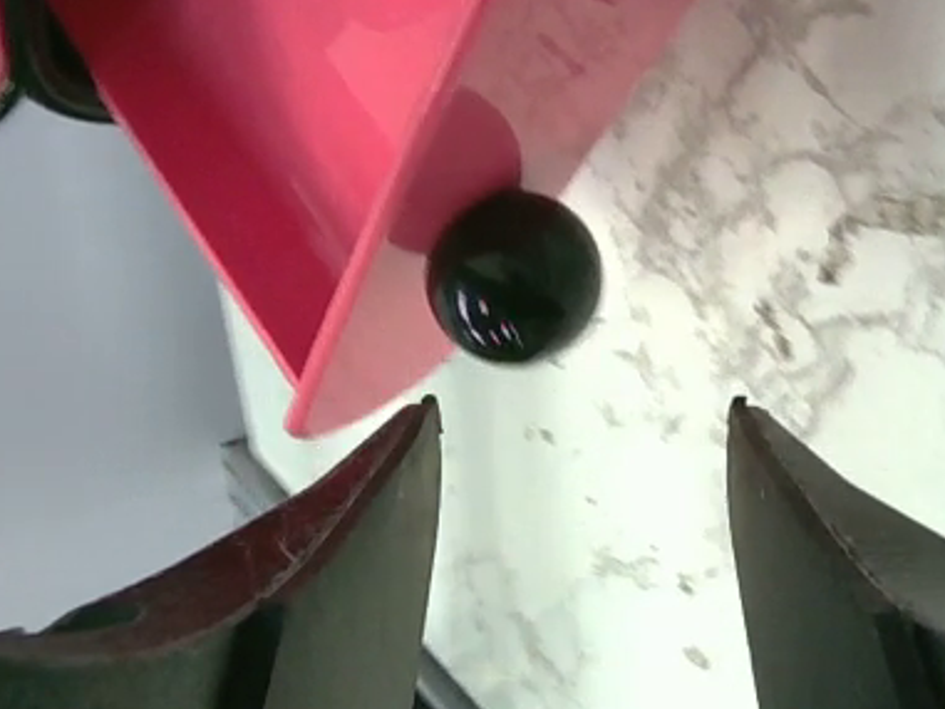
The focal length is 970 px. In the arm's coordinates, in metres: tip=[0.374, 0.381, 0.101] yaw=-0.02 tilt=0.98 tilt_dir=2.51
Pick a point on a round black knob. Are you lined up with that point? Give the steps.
Round black knob: pixel (514, 266)
Where the gripper would land, going straight down: (903, 298)
Gap right in the image ≈ -0.020 m
Gap up in the image ≈ 0.021 m
Image right, in the arm's axes = (cos(yaw), sin(yaw)) = (cos(-0.02), sin(-0.02)) = (1.000, -0.020)
Image up, in the arm's axes = (-sin(yaw), cos(yaw)) = (0.020, 1.000)
Move = gap right · image right + gap up · image up = -0.020 · (1.000, -0.020) + 0.021 · (0.020, 1.000) = (-0.020, 0.021) m
New position = tip + move = (0.374, 0.381) + (-0.020, 0.021) = (0.354, 0.402) m
Distance to move = √((-0.020)² + 0.021²) = 0.029 m
Lined up (within 0.02 m)? 0.029 ≥ 0.02, so no
